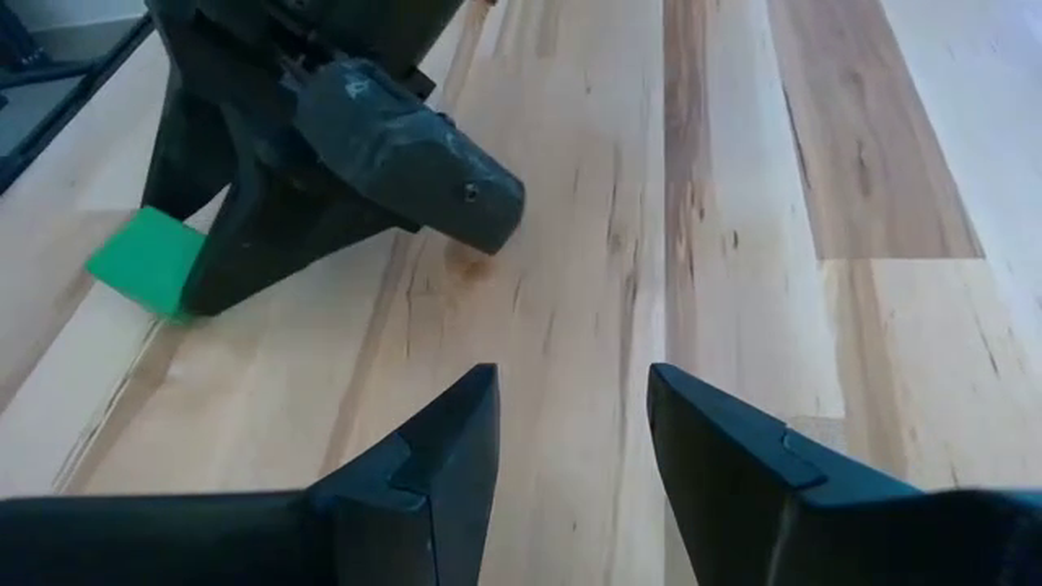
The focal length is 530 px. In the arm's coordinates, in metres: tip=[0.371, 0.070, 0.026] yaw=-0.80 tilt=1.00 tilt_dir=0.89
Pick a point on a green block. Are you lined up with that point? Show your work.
Green block: pixel (142, 261)
Where the gripper would land if it went straight down: (597, 446)
Offset right in the picture ≈ -0.149 m
Offset up in the picture ≈ 0.066 m
Picture right, in the arm's axes = (cos(yaw), sin(yaw)) = (cos(-0.80), sin(-0.80)) = (0.697, -0.717)
Picture up, in the arm's axes = (-sin(yaw), cos(yaw)) = (0.717, 0.697)
Move = offset right × picture right + offset up × picture up = -0.149 × (0.697, -0.717) + 0.066 × (0.717, 0.697) = (-0.057, 0.153) m
Goal = tip + move = (0.371, 0.070) + (-0.057, 0.153) = (0.314, 0.223) m
Length of the move = √((-0.057)² + 0.153²) = 0.163 m
Lined up (within 0.02 m)? 0.163 ≥ 0.02, so no
